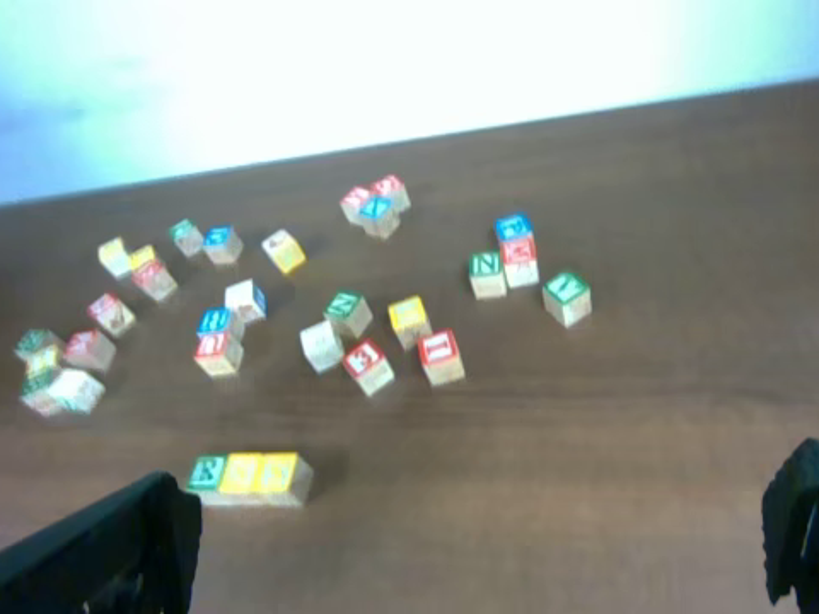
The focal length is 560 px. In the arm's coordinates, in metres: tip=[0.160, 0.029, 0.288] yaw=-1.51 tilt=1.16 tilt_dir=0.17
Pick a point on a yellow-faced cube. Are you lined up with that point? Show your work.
Yellow-faced cube: pixel (408, 314)
Spot straight below the gripper: below the image
Offset right in the image ≈ -0.110 m
Offset up in the image ≈ 0.282 m
Image right, in the arm's axes = (cos(yaw), sin(yaw)) = (cos(-1.51), sin(-1.51)) = (0.061, -0.998)
Image up, in the arm's axes = (-sin(yaw), cos(yaw)) = (0.998, 0.061)
Move = offset right × image right + offset up × image up = -0.110 × (0.061, -0.998) + 0.282 × (0.998, 0.061) = (0.275, 0.127) m
Target = tip + move = (0.160, 0.029) + (0.275, 0.127) = (0.435, 0.156) m
Length of the move = √(0.275² + 0.127²) = 0.303 m
Lined up (within 0.02 m)? 0.303 ≥ 0.02, so no
